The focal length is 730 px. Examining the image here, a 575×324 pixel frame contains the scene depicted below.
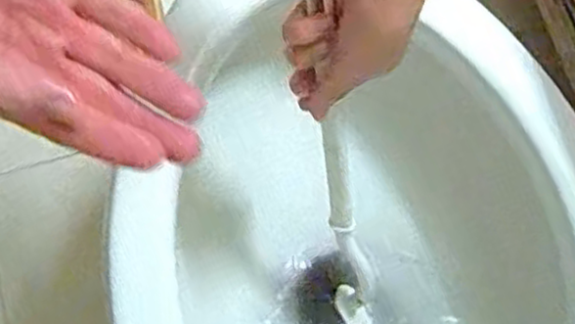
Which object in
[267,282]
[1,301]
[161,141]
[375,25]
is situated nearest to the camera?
[161,141]

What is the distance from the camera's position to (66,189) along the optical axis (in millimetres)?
939

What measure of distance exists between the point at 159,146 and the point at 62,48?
0.06 m

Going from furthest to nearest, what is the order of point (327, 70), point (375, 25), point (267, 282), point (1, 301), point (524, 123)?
1. point (1, 301)
2. point (267, 282)
3. point (524, 123)
4. point (327, 70)
5. point (375, 25)

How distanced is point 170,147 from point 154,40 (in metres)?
0.04

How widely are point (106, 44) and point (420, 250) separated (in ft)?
1.48

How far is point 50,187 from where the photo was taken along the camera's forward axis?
928mm

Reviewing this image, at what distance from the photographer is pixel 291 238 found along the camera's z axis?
2.137 feet

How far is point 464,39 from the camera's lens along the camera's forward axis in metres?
0.54

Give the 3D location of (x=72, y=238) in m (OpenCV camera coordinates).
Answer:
(-0.272, 0.096, 0.933)

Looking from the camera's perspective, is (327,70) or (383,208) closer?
(327,70)

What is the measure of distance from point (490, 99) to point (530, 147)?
0.05 m

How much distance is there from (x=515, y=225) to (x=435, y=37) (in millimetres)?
167

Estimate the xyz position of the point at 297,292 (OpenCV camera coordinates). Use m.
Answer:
(0.009, 0.114, 0.649)

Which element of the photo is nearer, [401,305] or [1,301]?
[401,305]

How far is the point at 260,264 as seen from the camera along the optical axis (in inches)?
25.67

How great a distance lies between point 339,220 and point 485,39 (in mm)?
174

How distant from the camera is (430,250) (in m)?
0.67

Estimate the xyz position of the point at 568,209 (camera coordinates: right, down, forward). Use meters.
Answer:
(0.201, 0.034, 0.526)

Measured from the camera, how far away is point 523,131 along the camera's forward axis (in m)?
0.54

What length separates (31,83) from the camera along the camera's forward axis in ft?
0.85

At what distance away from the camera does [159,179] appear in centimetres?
50.6

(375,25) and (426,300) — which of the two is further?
(426,300)
